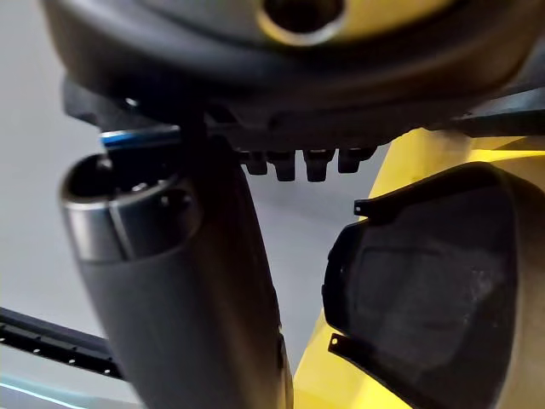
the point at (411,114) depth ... 6.7 cm.
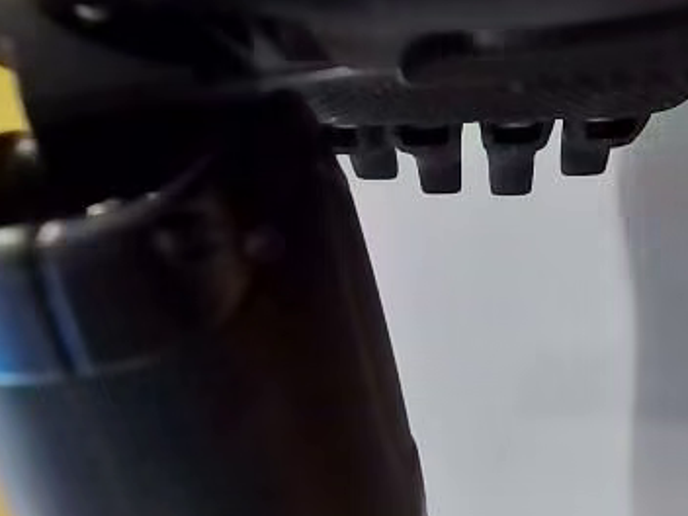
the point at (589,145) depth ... 12.8 cm.
